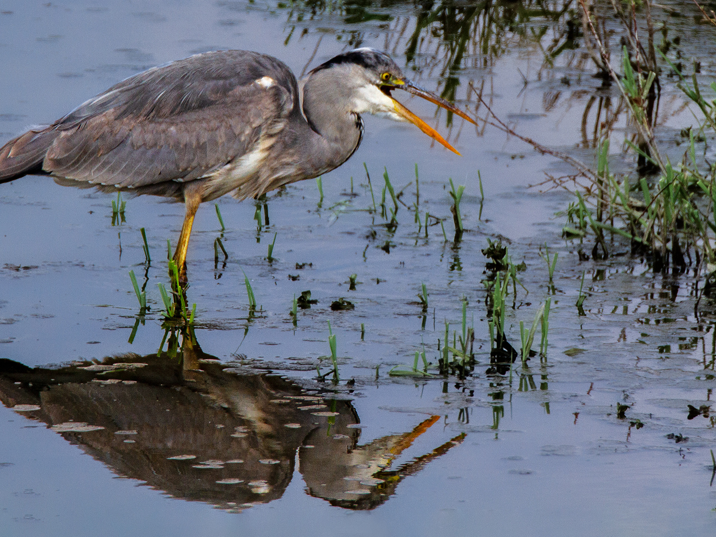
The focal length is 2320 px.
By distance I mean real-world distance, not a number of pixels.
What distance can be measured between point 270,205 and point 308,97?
2457mm

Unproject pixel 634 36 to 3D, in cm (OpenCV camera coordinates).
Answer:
(174, -146, 1457)

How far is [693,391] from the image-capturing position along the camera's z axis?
374 inches

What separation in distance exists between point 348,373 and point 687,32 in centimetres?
1260

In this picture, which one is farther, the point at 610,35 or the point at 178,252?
the point at 610,35

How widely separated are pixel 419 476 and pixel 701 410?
4.75 ft

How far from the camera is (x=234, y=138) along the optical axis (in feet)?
38.6

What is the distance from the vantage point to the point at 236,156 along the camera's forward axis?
11.9m

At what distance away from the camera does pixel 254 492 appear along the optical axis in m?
7.87

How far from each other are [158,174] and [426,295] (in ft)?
5.66

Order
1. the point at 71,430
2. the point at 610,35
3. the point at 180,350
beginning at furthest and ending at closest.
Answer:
the point at 610,35
the point at 180,350
the point at 71,430

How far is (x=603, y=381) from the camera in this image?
9.68m

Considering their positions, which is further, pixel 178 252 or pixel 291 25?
pixel 291 25

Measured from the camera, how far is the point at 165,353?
10157mm

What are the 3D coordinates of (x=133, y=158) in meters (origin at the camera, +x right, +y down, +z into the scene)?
(-1.15, -0.56, 11.86)

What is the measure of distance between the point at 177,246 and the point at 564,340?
2372 millimetres

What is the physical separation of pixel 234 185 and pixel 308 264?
65 cm

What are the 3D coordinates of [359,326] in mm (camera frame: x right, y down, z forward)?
(8, 273, 10844)

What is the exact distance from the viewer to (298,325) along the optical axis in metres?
10.8

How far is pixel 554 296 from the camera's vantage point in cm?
1177

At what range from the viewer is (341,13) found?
22424 millimetres

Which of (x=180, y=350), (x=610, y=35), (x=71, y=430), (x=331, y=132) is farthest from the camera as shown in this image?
(x=610, y=35)
